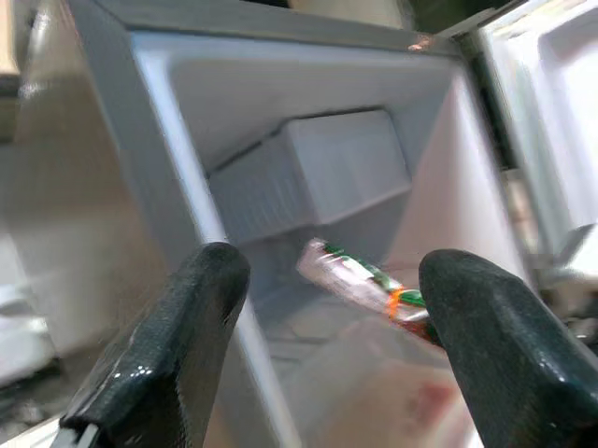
- How far away does the surface at (189, 425) sit from the point where this was shot in centimeters? No need to be exact.
= 7
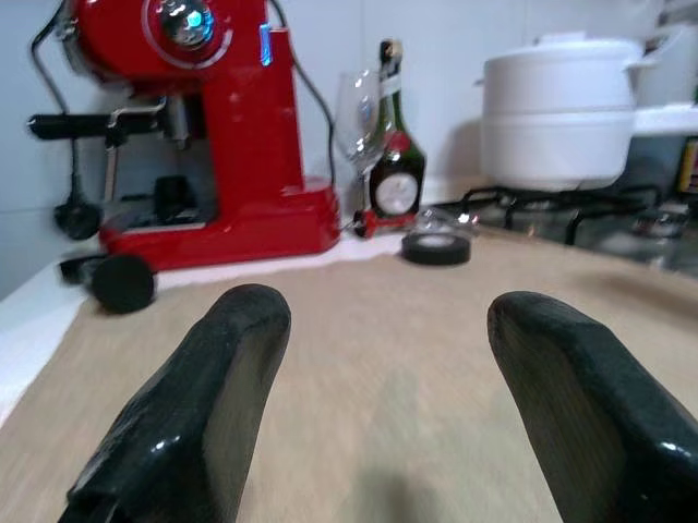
- How far away does the surface at (25, 354) sit from the point where this was shot in centimeters? No need to be exact.
= 28
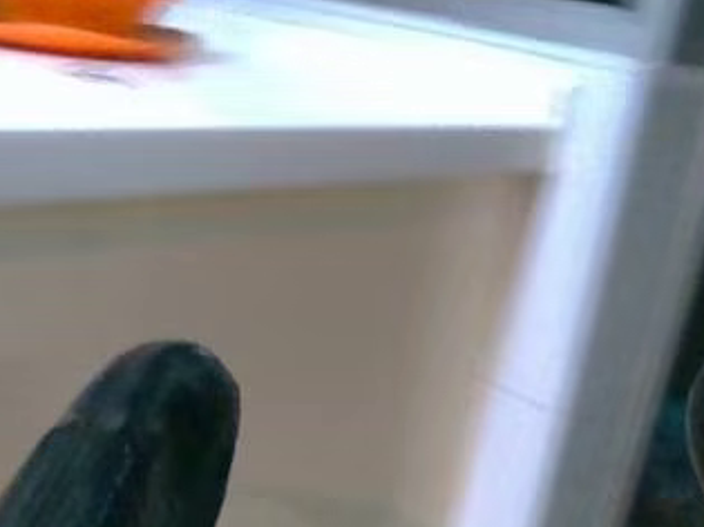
- How far away does the surface at (550, 467) sit from the point where this was shot in centimeters? No need to be exact.
= 80
